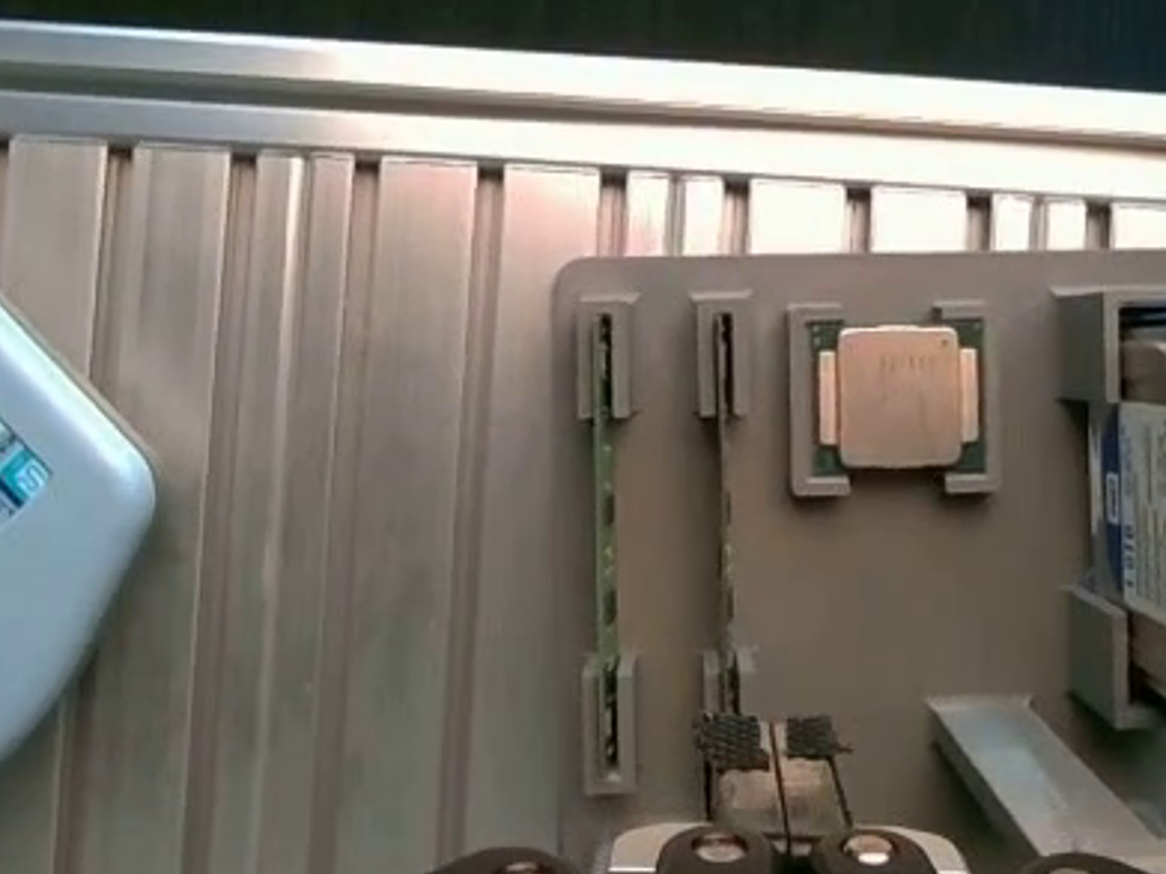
Prompt: gripper aperture needed for the square silver processor @ 905,395? I need it in inches.
Response: 1.9 inches

